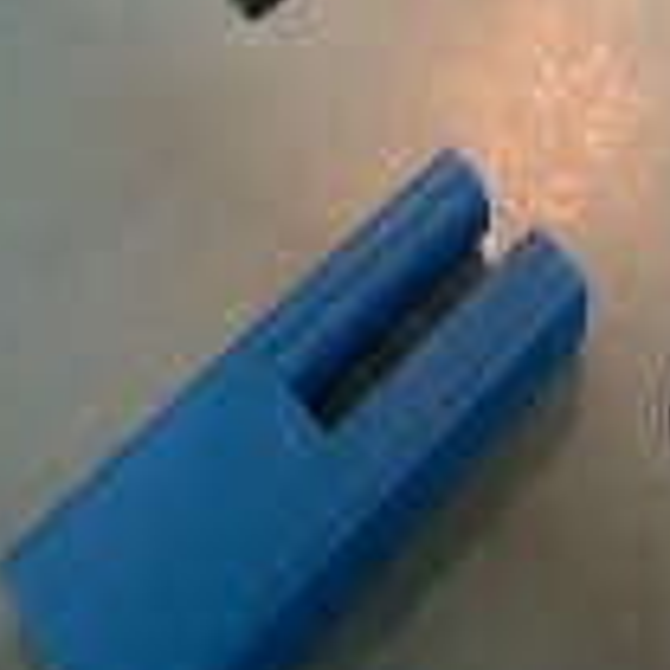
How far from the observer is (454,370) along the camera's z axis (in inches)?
6.68

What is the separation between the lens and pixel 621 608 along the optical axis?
16.3cm

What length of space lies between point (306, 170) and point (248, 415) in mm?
59

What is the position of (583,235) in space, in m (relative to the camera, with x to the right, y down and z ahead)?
(0.050, -0.015, 0.201)

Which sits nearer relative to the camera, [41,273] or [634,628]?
[634,628]

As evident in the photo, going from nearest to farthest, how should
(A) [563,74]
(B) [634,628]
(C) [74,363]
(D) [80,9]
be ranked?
1. (B) [634,628]
2. (C) [74,363]
3. (A) [563,74]
4. (D) [80,9]

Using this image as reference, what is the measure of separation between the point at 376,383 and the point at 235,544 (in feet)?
0.134

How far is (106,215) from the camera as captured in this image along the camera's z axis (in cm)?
21.6

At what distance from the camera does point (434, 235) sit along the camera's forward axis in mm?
188

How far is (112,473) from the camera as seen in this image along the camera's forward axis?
167 millimetres

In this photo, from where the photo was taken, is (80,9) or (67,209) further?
(80,9)

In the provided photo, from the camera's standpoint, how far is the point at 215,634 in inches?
5.99

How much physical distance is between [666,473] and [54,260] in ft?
0.410

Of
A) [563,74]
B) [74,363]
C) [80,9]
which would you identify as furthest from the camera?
[80,9]

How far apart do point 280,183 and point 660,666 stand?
10.7 cm

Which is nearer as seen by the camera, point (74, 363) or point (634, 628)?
point (634, 628)

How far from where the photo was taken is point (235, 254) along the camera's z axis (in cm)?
20.7

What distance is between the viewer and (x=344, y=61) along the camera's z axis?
0.231 m

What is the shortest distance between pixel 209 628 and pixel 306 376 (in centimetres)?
3.9

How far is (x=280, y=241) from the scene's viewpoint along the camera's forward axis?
0.681 ft

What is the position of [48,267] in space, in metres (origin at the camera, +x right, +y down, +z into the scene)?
(-0.058, -0.010, 0.211)

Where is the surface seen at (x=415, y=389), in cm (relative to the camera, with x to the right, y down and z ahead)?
(1.4, 0.7, 16.9)

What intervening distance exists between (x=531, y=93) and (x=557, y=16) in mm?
21
